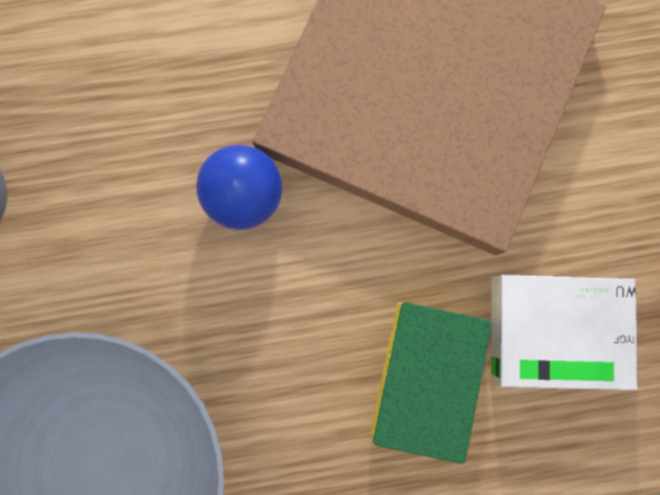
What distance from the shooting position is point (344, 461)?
0.427 meters

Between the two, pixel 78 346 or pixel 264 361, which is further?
pixel 264 361

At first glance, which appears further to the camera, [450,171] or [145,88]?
[145,88]

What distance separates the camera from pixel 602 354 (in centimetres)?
40.5

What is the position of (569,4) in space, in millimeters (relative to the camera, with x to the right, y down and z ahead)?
(168, -171, 427)

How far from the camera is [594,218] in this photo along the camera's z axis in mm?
443

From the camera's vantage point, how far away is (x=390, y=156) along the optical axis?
41.7 cm

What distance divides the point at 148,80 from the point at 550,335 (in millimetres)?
335

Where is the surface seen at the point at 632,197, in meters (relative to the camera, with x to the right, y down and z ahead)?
(0.221, -0.036, 0.444)

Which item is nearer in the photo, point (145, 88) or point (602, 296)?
point (602, 296)

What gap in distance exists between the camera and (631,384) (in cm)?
40.3

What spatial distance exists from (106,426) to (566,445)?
1.043ft

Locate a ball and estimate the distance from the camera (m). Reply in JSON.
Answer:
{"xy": [239, 187], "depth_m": 0.388}

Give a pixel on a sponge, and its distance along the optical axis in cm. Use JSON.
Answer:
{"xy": [430, 382], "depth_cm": 40.1}

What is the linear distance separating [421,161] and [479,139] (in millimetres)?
43

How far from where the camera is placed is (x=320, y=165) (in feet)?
1.366

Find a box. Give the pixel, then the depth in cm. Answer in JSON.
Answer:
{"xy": [564, 332], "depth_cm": 40.6}

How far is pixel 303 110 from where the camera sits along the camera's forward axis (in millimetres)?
420

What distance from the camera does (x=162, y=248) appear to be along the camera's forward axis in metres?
0.441

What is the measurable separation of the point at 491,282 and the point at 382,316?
82mm
